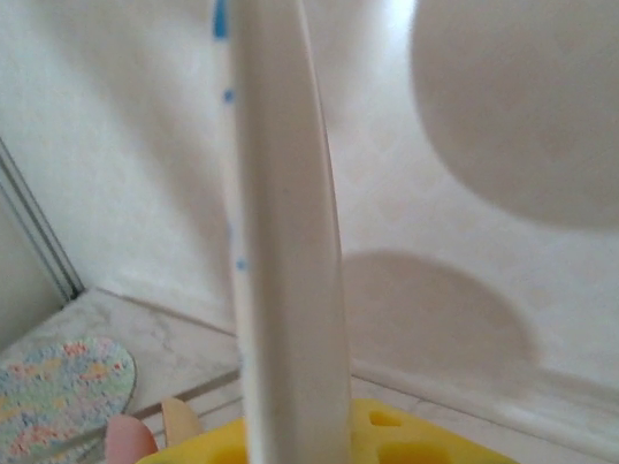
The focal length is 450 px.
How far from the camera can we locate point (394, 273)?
44.1cm

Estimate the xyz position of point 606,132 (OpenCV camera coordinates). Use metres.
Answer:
(0.188, -0.063, 0.279)

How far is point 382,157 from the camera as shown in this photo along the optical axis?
1.234 feet

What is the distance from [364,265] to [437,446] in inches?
15.35

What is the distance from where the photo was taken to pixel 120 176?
23.91 inches

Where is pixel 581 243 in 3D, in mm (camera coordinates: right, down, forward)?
(202, 8, 326)

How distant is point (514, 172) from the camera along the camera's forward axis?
32.4cm

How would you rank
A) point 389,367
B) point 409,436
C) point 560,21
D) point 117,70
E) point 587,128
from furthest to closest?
point 389,367, point 117,70, point 587,128, point 560,21, point 409,436

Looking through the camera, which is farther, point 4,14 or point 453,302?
point 4,14

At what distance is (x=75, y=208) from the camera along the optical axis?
736mm

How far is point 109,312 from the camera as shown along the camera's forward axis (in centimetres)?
79.0

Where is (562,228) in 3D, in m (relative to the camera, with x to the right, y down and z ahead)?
(0.188, -0.003, 0.328)

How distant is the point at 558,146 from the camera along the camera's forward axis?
299 millimetres

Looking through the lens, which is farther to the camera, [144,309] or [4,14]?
[144,309]

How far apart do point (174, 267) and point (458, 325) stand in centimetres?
41.4

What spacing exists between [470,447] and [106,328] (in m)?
0.785

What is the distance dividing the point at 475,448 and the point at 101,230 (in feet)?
2.458

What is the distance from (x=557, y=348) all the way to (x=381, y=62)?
0.287 metres

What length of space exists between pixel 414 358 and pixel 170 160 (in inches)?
14.03

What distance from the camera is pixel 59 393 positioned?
0.627 metres

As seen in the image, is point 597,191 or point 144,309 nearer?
point 597,191

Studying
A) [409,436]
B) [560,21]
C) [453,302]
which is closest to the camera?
[409,436]

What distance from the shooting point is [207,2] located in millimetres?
385
